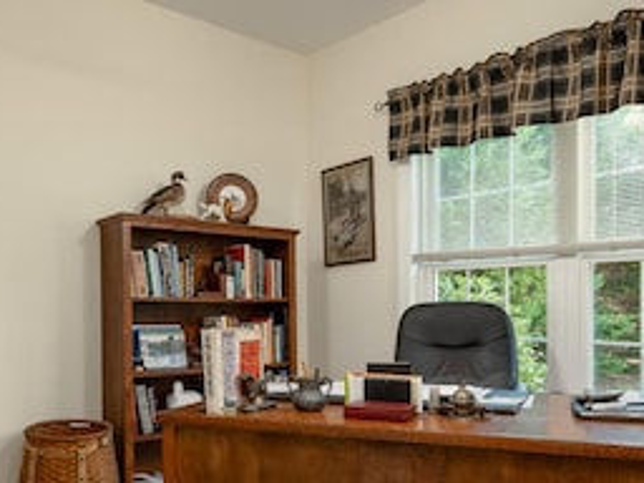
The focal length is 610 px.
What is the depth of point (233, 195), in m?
3.656
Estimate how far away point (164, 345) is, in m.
3.199
